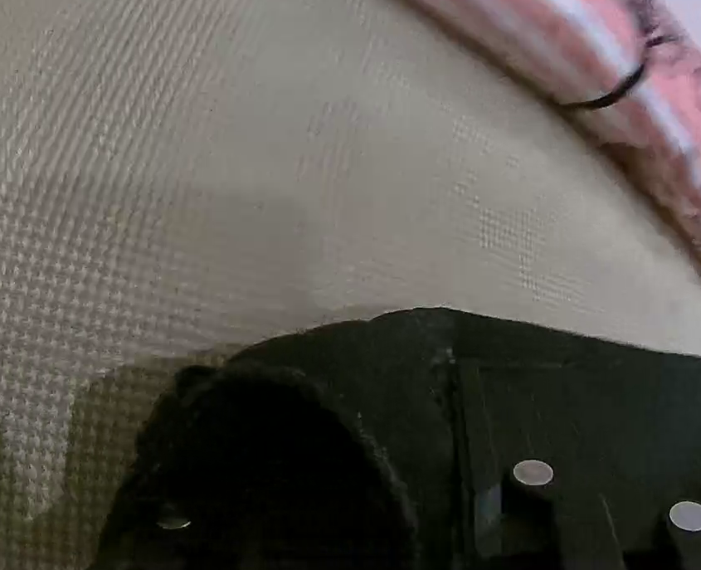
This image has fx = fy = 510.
> What's the extra depth of the surface at [197, 356] beyond the surface at [403, 554]?
51 millimeters
> Please report the distance between the lens and the surface at [89, 265].
108 millimeters
> What's the distance from my viewpoint to the surface at [286, 202]?
144 millimeters
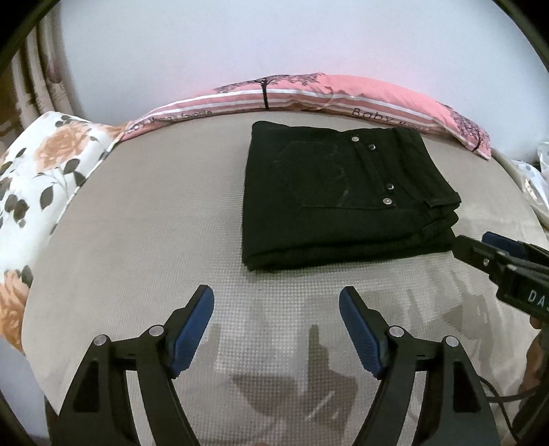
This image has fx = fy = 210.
> What's the extra depth of the surface at [300, 53] beyond the bed at [137, 240]?
198 millimeters
> Please report the distance between the lens and the surface at [401, 94].
329 millimeters
> What's the distance from my viewpoint to the pink striped pillow at [309, 96]?
357 millimeters
